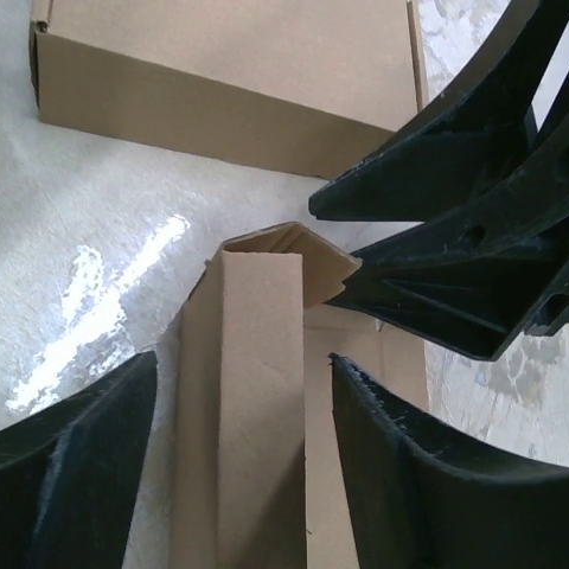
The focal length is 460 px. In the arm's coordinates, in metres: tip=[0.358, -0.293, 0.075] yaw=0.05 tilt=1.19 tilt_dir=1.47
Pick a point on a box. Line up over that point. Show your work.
Box: at (296, 88)
Going straight down, the gripper lands at: (242, 364)
Gap right in the picture ≈ 0.025 m
Gap up in the picture ≈ 0.125 m
Picture right, in the arm's axes = (cos(yaw), sin(yaw)) = (cos(0.05), sin(0.05)) = (0.999, 0.050)
Picture up, in the arm's axes = (-sin(yaw), cos(yaw)) = (-0.050, 0.999)
Move = gap right × picture right + gap up × picture up = 0.025 × (0.999, 0.050) + 0.125 × (-0.050, 0.999) = (0.019, 0.126) m
New position = tip + move = (0.358, -0.293) + (0.019, 0.126) = (0.377, -0.167) m
Distance to move = √(0.019² + 0.126²) = 0.127 m
Lined up before moving (within 0.02 m)? 0.127 ≥ 0.02, so no
